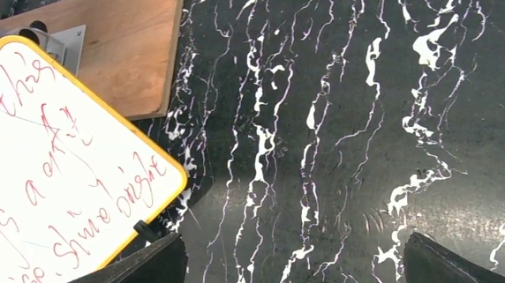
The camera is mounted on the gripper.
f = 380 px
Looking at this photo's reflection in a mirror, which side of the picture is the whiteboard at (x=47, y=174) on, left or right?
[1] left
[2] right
2
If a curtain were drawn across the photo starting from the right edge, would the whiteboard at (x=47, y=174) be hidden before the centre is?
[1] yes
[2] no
2
